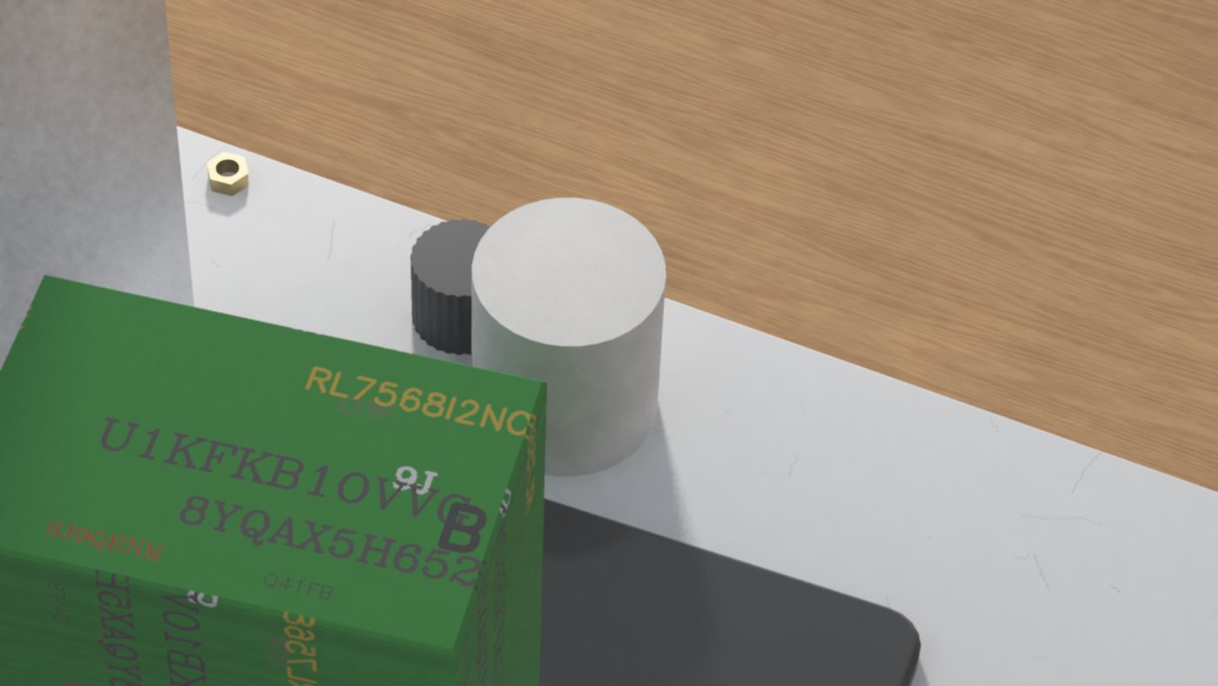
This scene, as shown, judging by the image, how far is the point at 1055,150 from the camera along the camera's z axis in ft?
6.31

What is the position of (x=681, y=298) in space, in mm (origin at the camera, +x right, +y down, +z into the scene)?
(38, -23, 1850)

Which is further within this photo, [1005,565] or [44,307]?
[1005,565]

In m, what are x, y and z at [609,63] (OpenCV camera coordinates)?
(0.000, -0.154, 1.954)

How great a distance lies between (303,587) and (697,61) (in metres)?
1.35

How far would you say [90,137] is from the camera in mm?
783

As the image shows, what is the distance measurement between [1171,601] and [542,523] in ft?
0.66

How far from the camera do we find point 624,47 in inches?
77.27

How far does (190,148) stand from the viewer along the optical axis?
91.1 centimetres

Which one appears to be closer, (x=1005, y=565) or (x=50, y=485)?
(x=50, y=485)

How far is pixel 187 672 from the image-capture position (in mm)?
647

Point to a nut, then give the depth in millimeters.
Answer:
(228, 166), 905 millimeters

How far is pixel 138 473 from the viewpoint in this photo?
64.3 cm

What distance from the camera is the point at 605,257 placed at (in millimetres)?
827

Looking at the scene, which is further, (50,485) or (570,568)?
(570,568)

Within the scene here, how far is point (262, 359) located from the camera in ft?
2.17

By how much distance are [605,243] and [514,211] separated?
23 mm

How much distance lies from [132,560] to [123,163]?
0.622 feet
